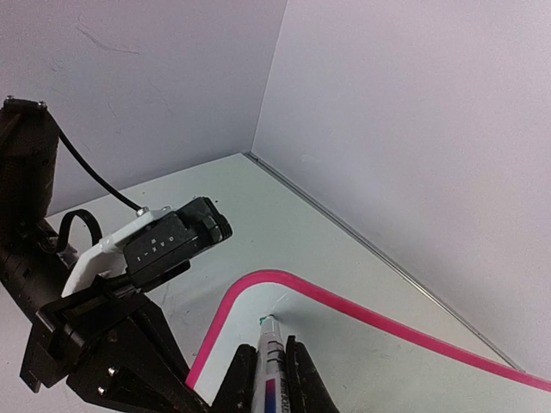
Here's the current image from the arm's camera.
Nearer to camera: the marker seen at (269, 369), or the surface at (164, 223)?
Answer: the marker seen at (269, 369)
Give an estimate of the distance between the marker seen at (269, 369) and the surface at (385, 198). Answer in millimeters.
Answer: around 523 mm
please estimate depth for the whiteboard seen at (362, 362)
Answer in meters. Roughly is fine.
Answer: around 0.13 m
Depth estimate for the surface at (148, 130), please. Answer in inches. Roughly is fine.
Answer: around 20 in
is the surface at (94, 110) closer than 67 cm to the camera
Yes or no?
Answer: yes
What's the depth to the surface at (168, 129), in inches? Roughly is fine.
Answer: around 22 in
